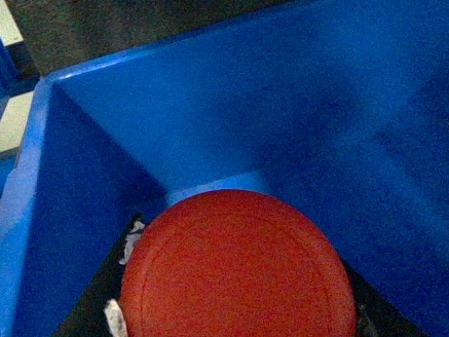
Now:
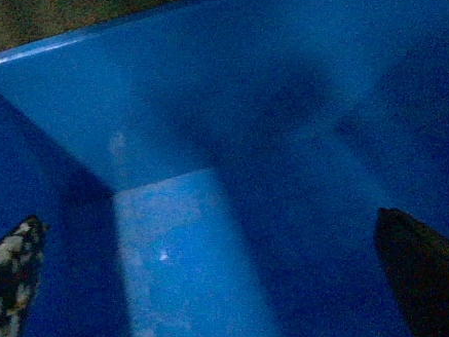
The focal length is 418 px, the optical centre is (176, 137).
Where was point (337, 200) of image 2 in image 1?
[377, 203]
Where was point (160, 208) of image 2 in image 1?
hidden
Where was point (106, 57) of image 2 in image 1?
[166, 69]
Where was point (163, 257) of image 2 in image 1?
hidden
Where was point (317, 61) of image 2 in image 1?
[358, 73]
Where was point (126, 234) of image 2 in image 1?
hidden
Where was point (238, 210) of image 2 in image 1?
hidden
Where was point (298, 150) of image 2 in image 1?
[339, 156]
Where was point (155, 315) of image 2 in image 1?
hidden
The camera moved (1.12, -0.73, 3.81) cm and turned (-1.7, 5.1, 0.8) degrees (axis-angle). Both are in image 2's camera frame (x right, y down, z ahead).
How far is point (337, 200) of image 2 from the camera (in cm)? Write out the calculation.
Match in image 1: (377, 203)
Lens distortion: small
Corrected for the turn = (377, 203) rotated by (1.7, -5.1, -0.8) degrees = (333, 186)
Disparity in y = 186 - 200 = -14 px
Pixels from centre = 186 - 137 = 49 px
Depth = (focal length · move down - pixels from centre · move ahead) / disparity = (418 · (-0.73) - 49 · 3.81) / (-14) = (-305.14 - 186.69) / (-14) = -491.83 / (-14) = 35.1 cm
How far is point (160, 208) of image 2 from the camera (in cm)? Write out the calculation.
Match in image 1: hidden, so can't triangulate
Depth ≈ 37.6 cm
